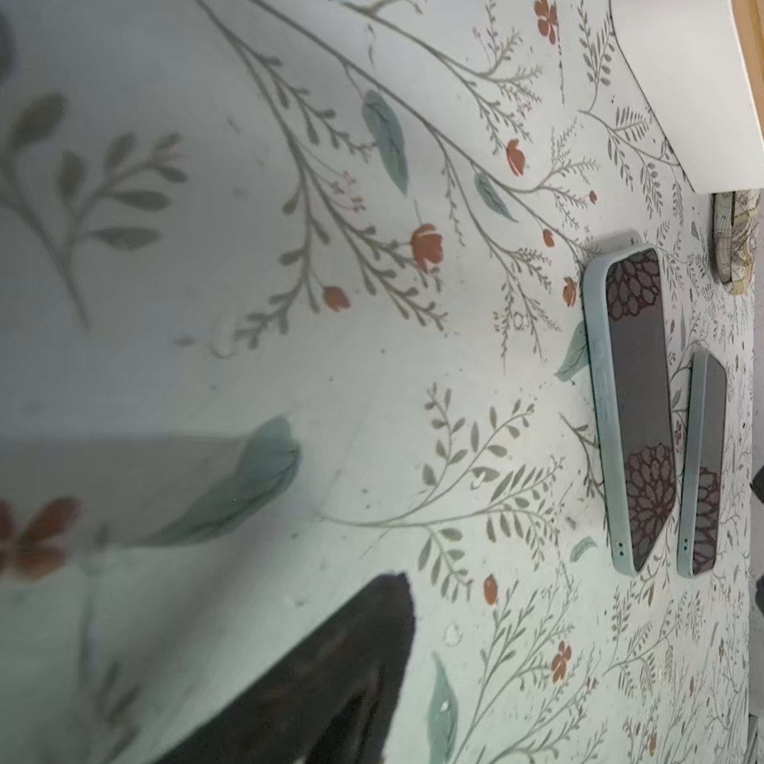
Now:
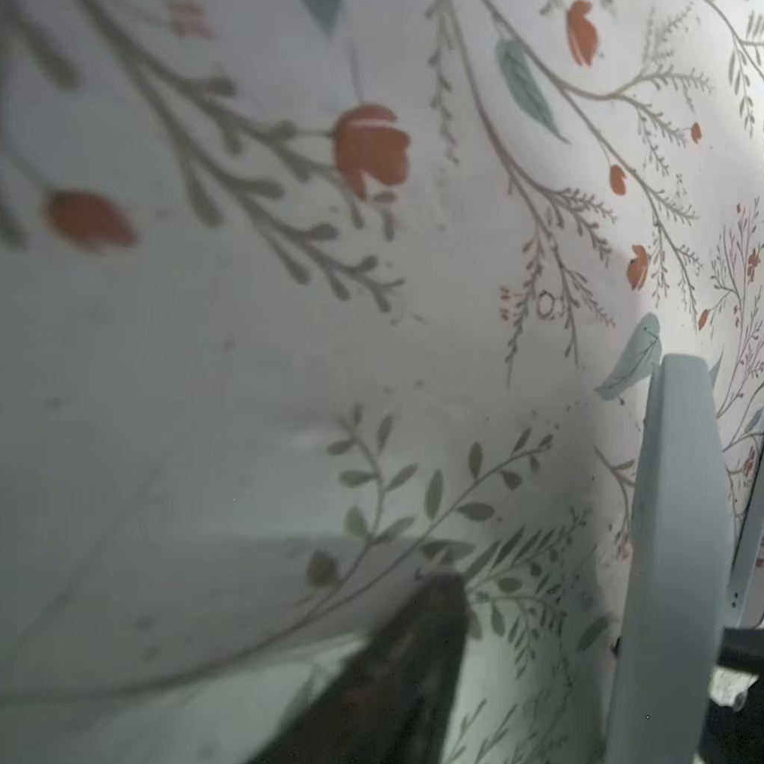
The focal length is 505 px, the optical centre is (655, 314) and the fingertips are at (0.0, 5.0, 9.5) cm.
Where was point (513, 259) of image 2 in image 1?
[497, 294]
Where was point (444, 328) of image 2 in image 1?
[468, 337]
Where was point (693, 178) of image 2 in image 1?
[596, 227]
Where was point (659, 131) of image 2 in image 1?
[568, 202]
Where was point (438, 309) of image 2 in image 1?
[464, 327]
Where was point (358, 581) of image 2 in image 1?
[445, 484]
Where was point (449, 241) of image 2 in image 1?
[465, 288]
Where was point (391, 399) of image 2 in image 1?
[449, 379]
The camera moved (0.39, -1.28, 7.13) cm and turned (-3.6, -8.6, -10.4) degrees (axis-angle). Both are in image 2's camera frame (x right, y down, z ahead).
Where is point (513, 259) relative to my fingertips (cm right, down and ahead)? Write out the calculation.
Same point in image 1: (497, 294)
Lens distortion: small
Without the rotation = (497, 294) rotated by (3.6, 8.6, 10.4) degrees = (585, 243)
Parallax in x = 585 - 513 = 72 px
Pixels from centre = 585 - 655 = -70 px
Depth = (focal length * move right - pixels from centre * move ahead) / parallax = (505 * 0.39 - (-70) * 7.13) / 72 = (196.95 - (-499.1)) / 72 = 696.05 / 72 = 9.7 cm
Right of the camera = (x - centre x) * depth / focal length = (513 - 655) * 9.7 / 505 = -2.7 cm
Down from the camera = (y - centre y) * depth / focal length = (259 - 314) * 9.7 / 505 = -1.1 cm
From the fingertips = (right, down, depth) - fingertips = (-2.7, -1.1, 9.7) - (0.0, 5.0, 9.5) = (-2.7, -6.1, 0.2) cm
Between the fingers? no
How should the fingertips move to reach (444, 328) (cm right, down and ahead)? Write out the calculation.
Same point in image 1: (468, 337)
Lens distortion: small
Without the rotation = (468, 337) rotated by (3.6, 8.6, 10.4) degrees = (552, 279)
Parallax in x = 552 - 444 = 108 px
Pixels from centre = 552 - 655 = -103 px
Depth = (focal length * move right - pixels from centre * move ahead) / parallax = (505 * 0.39 - (-103) * 7.13) / 108 = (196.95 - (-734.39)) / 108 = 931.34 / 108 = 8.6 cm
Right of the camera = (x - centre x) * depth / focal length = (444 - 655) * 8.6 / 505 = -3.6 cm
Down from the camera = (y - centre y) * depth / focal length = (328 - 314) * 8.6 / 505 = 0.2 cm
From the fingertips = (right, down, depth) - fingertips = (-3.6, 0.2, 8.6) - (0.0, 5.0, 9.5) = (-3.6, -4.8, -0.9) cm
Between the fingers? no
